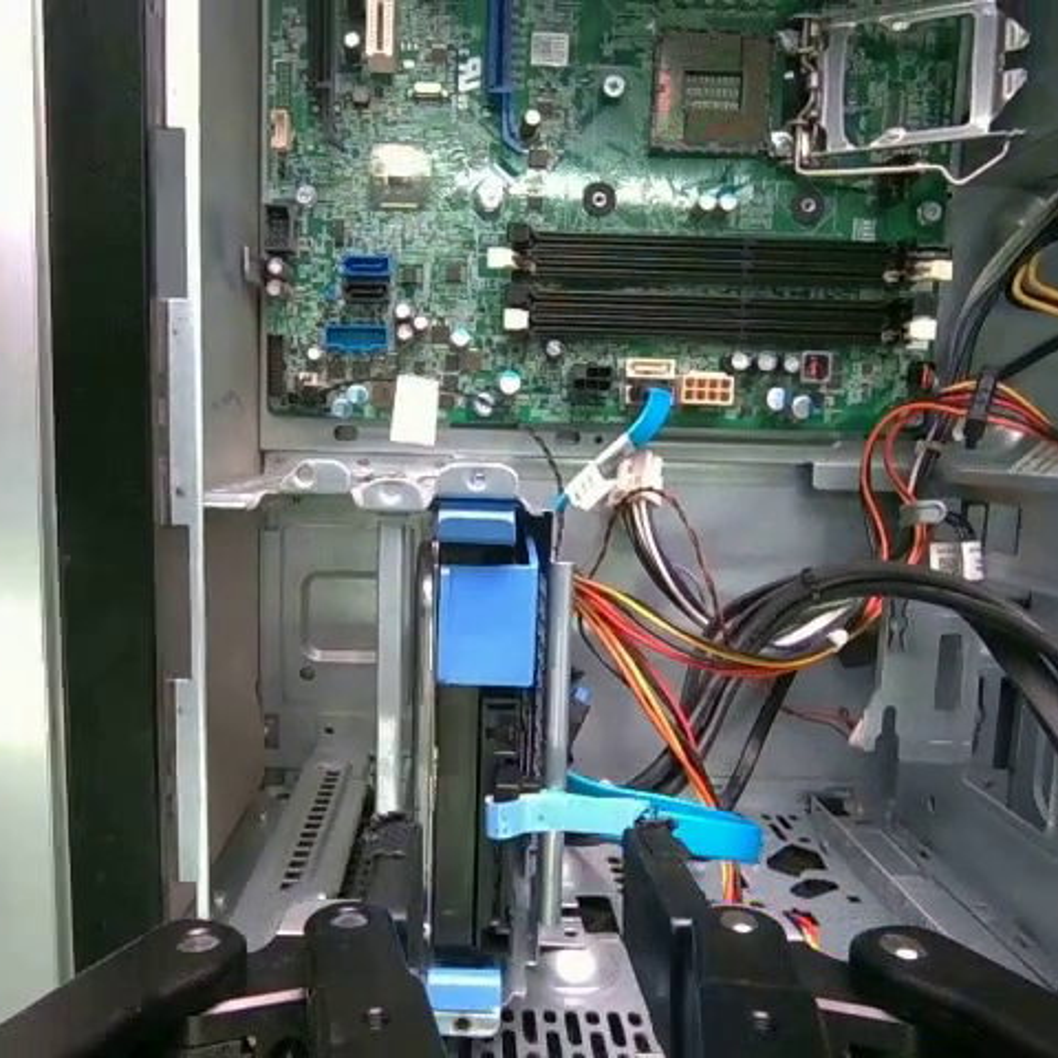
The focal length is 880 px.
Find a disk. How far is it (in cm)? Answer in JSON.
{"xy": [479, 752], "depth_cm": 19.5}
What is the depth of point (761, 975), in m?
0.093
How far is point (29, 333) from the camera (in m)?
0.339
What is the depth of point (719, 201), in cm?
30.5
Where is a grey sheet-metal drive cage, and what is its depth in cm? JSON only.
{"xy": [316, 664], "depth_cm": 34.7}
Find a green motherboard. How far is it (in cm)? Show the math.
Pixel: (635, 245)
Endpoints: (264, 204), (941, 219)
Apparent size = sqrt((941 - 264)**2 + (219 - 204)**2) = 677 px
Actual size ~ 24.2 cm
Distance from the camera = focal length * actual size / apparent size = 880 * 24.2 / 677 = 31.5 cm
